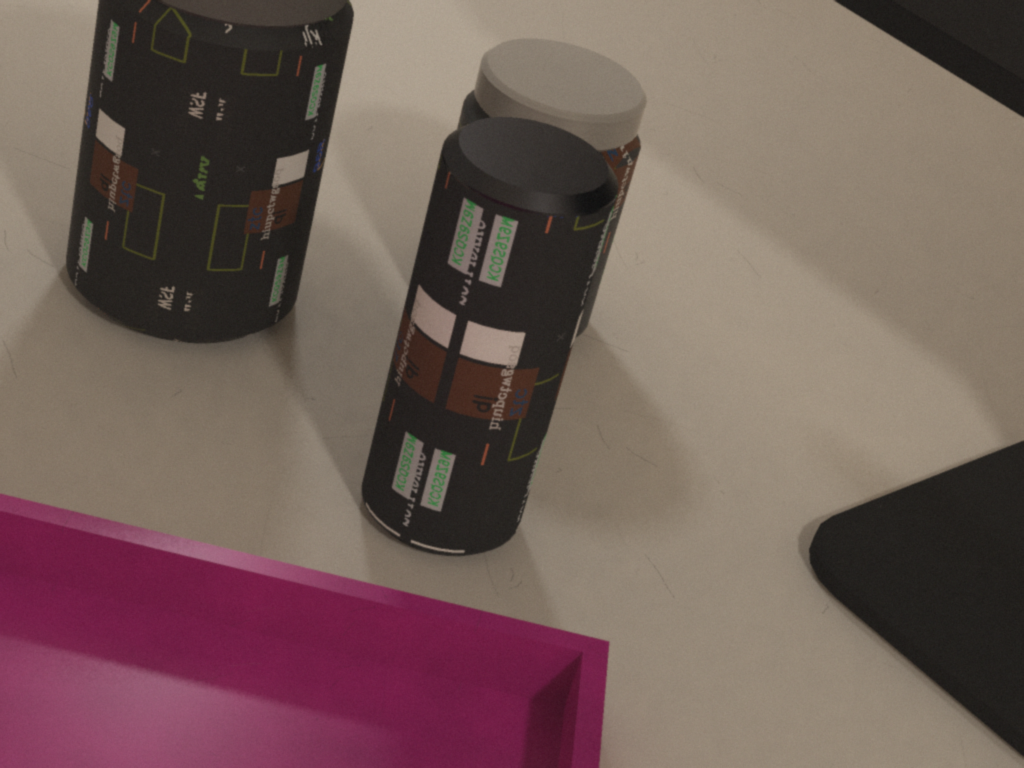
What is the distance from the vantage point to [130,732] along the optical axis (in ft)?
1.79

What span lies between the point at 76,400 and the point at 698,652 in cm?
21.9

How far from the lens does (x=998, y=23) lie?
670mm

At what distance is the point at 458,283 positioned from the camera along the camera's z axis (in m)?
0.59

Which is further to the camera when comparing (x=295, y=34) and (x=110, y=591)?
(x=295, y=34)

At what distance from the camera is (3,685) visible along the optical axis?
1.800 feet

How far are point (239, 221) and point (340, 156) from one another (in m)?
0.17

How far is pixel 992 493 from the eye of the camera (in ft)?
2.39

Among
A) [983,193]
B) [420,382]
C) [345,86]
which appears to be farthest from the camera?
[983,193]

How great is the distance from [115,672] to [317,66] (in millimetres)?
213

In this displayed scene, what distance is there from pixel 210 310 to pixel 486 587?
144mm

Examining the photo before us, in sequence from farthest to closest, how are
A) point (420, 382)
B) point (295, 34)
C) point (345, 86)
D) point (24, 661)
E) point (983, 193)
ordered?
point (983, 193), point (345, 86), point (295, 34), point (420, 382), point (24, 661)

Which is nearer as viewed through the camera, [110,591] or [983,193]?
[110,591]

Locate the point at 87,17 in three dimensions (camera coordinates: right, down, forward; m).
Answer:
(-0.189, -0.163, 0.899)

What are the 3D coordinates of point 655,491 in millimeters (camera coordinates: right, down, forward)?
(50, 37, 699)

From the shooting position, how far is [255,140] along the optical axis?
661 millimetres

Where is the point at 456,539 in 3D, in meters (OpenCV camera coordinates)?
(-0.017, 0.049, 0.635)

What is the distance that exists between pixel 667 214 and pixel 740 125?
0.11 metres

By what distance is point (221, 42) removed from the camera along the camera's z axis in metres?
0.64

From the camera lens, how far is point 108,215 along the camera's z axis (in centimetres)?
68.3

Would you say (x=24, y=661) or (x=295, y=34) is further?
(x=295, y=34)

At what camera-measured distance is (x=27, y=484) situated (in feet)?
2.05

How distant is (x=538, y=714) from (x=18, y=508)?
0.16 m
